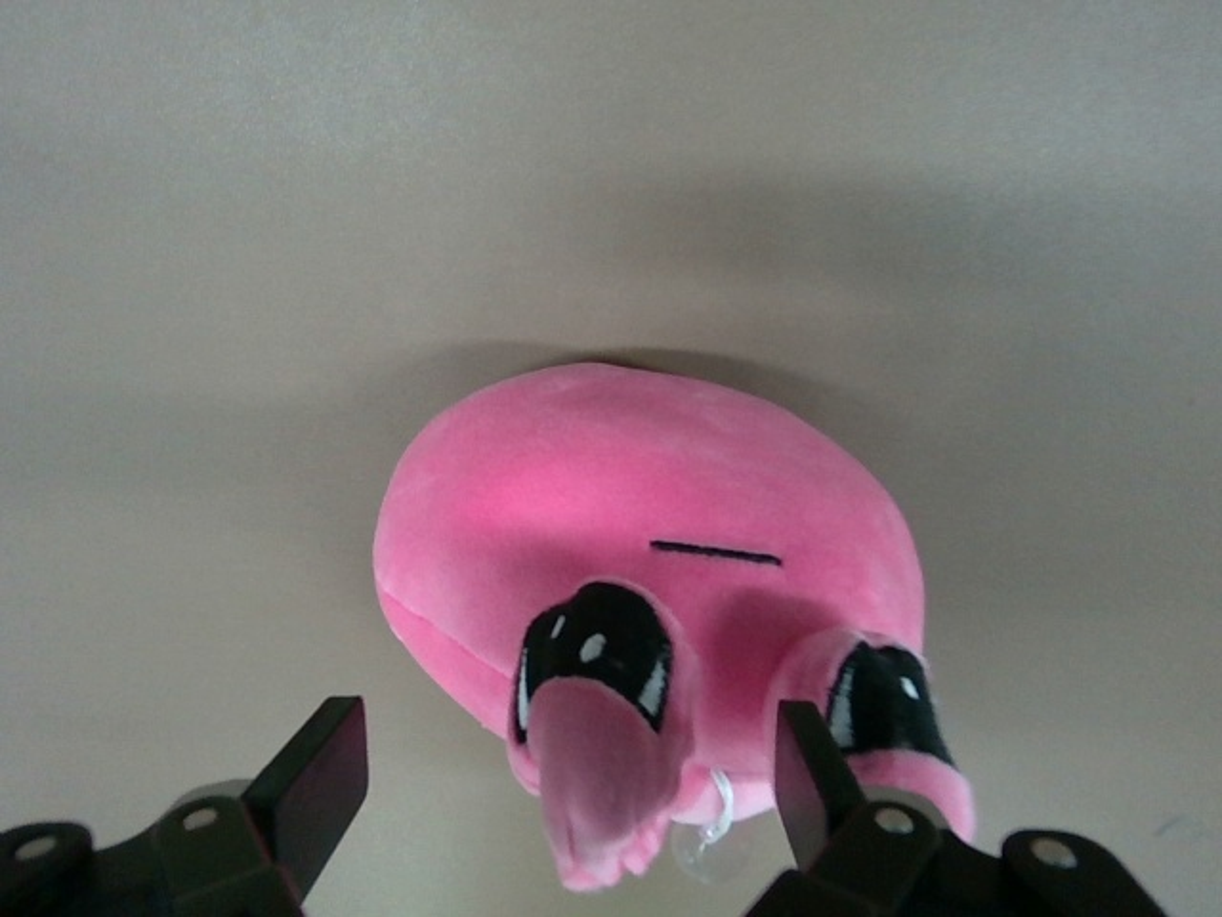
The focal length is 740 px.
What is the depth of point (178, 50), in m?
0.252
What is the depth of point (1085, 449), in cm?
32.1
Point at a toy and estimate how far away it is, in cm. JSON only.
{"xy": [631, 558], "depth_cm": 19.2}
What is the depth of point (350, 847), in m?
0.409
